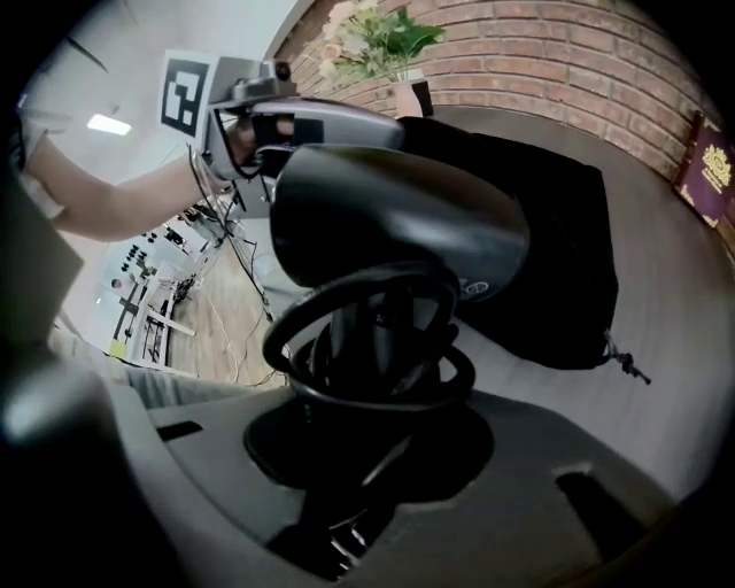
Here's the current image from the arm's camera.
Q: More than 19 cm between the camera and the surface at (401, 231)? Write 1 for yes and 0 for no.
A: 0
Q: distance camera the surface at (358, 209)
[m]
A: 0.070
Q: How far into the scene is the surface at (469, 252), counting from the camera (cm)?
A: 8.1
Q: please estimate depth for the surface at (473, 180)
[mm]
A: 79
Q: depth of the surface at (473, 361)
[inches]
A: 4.1
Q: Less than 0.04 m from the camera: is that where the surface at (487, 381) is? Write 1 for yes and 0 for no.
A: 0
